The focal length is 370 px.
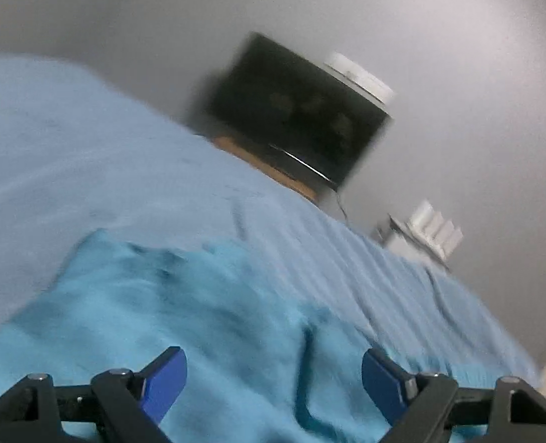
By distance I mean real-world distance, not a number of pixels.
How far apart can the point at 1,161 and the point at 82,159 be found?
5.43 inches

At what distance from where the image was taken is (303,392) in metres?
0.280

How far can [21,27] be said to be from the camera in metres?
1.513

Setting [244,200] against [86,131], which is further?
[244,200]

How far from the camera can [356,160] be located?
183.0 centimetres

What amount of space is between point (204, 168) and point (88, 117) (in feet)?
0.856

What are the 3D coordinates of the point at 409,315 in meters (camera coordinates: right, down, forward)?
(0.292, 0.195, 0.739)

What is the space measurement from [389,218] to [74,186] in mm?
1827

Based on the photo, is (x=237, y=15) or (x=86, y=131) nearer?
(x=86, y=131)

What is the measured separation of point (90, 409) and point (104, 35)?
2.369 metres

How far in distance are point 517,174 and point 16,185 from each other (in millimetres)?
2364

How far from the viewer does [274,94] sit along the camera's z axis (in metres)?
1.766

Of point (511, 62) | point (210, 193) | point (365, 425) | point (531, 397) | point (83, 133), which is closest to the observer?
point (531, 397)

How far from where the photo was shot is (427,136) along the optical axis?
1.902m

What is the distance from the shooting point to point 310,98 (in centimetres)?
176.0

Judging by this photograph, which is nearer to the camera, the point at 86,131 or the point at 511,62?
the point at 86,131

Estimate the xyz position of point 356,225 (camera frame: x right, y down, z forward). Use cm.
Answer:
(46.0, 2.0, 201.6)

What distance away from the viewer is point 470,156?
1.899 meters

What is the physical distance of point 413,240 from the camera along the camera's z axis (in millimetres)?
1891

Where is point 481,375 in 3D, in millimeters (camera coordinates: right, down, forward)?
(448, 314, 652)

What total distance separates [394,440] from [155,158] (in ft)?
2.110

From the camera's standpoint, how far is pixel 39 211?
314mm

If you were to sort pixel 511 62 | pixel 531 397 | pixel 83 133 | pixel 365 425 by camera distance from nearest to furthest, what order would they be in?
pixel 531 397 → pixel 365 425 → pixel 83 133 → pixel 511 62
